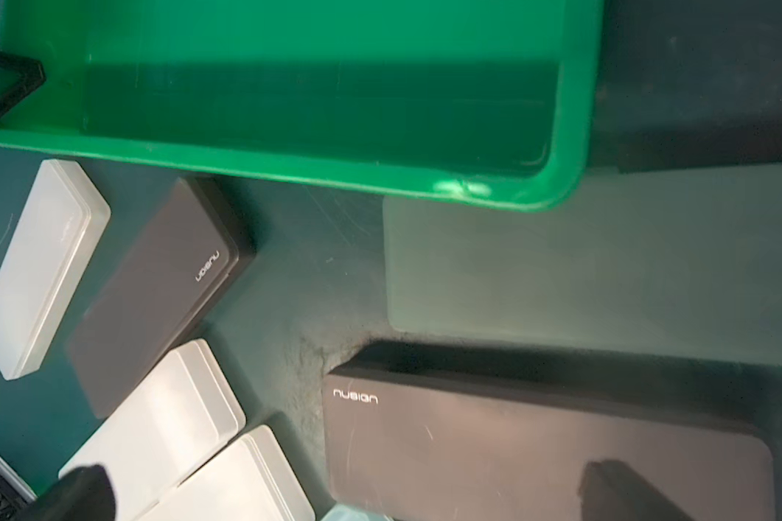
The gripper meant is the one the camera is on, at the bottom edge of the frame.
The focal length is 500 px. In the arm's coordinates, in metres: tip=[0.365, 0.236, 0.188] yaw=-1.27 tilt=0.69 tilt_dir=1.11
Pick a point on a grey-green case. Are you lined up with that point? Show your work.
Grey-green case: pixel (764, 265)
Spot straight below the gripper: (505, 341)
Offset right in the image: about 0.091 m
Offset up in the image: about 0.037 m
Image right, in the arm's axes = (cos(yaw), sin(yaw)) = (cos(-1.27), sin(-1.27)) = (0.296, -0.955)
Image up, in the arm's axes = (-sin(yaw), cos(yaw)) = (0.955, 0.296)
Move = offset right * image right + offset up * image up = 0.091 * (0.296, -0.955) + 0.037 * (0.955, 0.296) = (0.062, -0.076) m
Goal = tip + move = (0.365, 0.236) + (0.062, -0.076) = (0.427, 0.160) m
Distance to move = sqrt(0.062^2 + (-0.076)^2) = 0.098 m
Lined up (within 0.02 m)? 0.098 >= 0.02, so no
